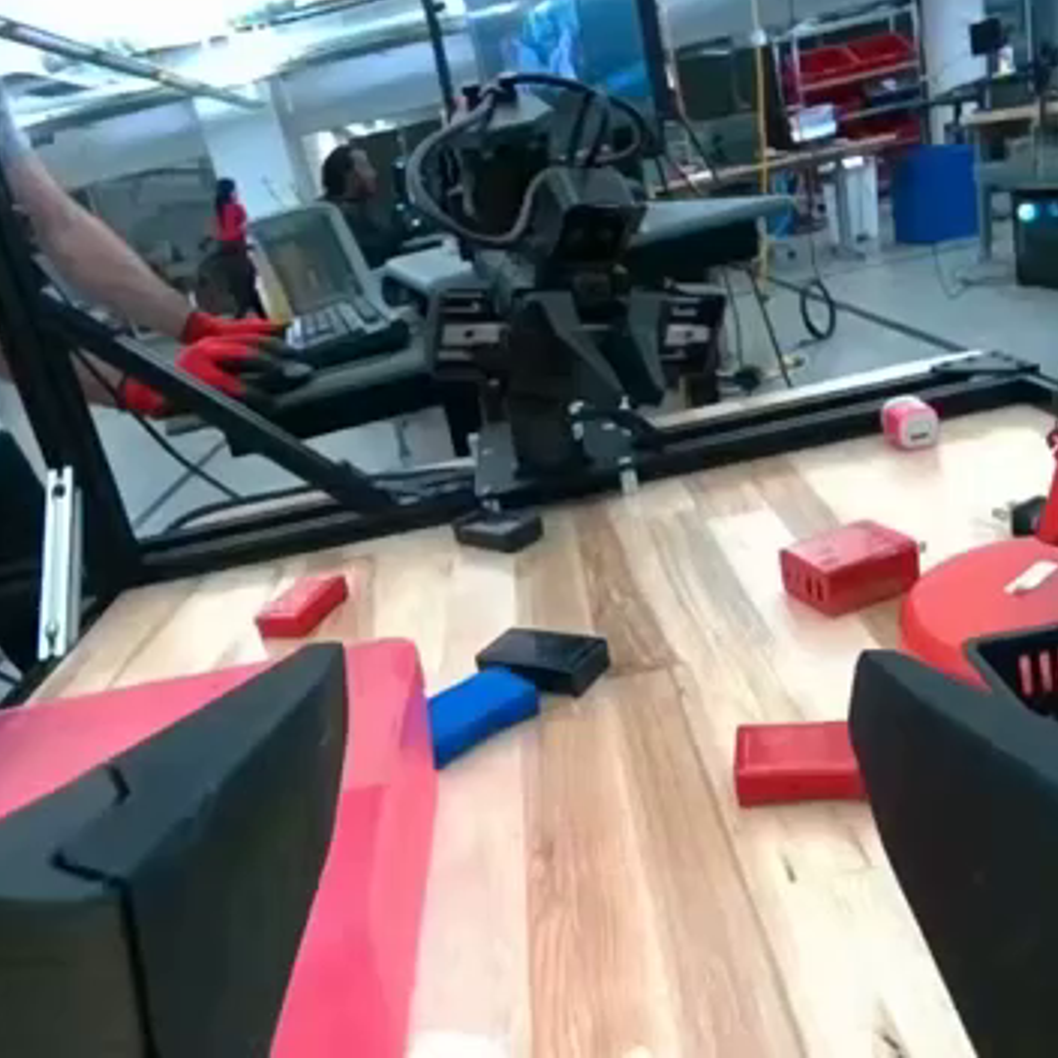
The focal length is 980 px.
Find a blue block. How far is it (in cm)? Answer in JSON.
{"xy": [488, 701], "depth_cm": 46.7}
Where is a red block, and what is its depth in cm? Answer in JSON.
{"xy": [849, 566], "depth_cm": 49.9}
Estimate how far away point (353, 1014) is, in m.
0.274
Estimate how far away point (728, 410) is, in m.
0.828
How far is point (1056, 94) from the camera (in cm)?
509.9
